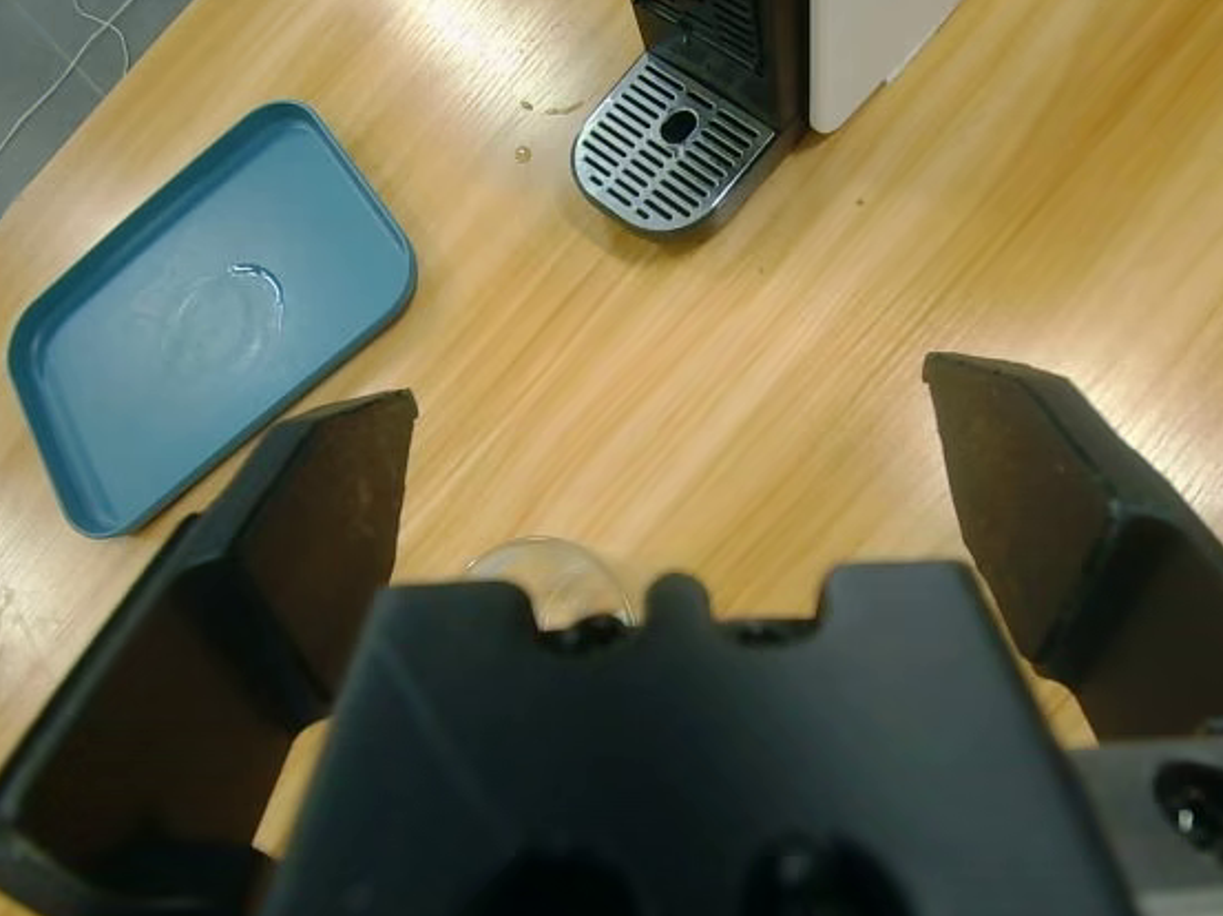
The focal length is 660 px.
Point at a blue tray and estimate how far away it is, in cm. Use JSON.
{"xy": [266, 262], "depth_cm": 37.1}
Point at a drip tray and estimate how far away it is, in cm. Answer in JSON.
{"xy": [664, 151], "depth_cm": 30.9}
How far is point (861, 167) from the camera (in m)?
0.317
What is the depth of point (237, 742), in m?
0.077
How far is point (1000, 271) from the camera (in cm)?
29.3
